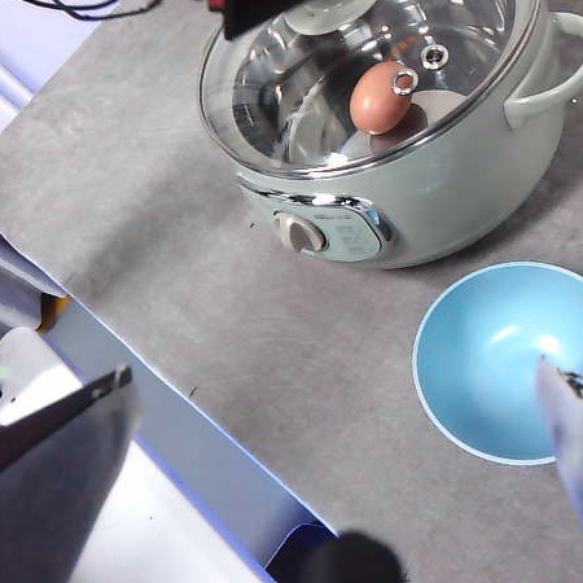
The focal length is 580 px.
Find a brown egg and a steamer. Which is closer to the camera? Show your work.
Brown egg: pixel (381, 97), depth ~ 43.0 cm
Steamer: pixel (437, 209), depth ~ 36.8 cm
Depths: 36.8 < 43.0
Answer: steamer
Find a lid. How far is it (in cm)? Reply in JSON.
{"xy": [296, 105], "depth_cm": 49.8}
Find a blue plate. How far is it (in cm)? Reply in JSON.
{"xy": [463, 351], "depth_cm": 38.0}
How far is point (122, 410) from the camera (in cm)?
11.8
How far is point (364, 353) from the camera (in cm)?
43.1
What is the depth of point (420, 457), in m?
0.380
